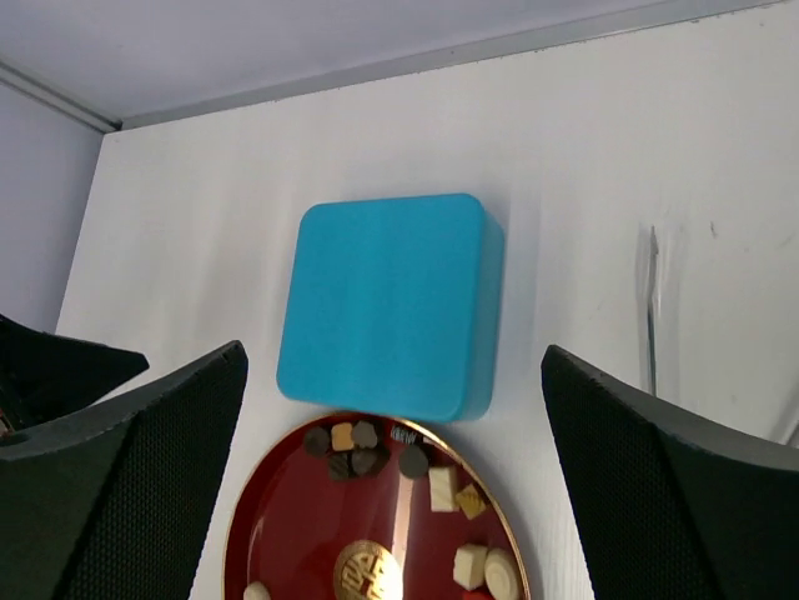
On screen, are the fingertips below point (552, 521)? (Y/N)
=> N
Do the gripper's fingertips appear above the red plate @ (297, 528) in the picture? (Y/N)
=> Y
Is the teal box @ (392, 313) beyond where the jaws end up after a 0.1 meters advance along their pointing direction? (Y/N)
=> Y
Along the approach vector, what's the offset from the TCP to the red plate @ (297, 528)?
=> 0.050 meters
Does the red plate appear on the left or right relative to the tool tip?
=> Left
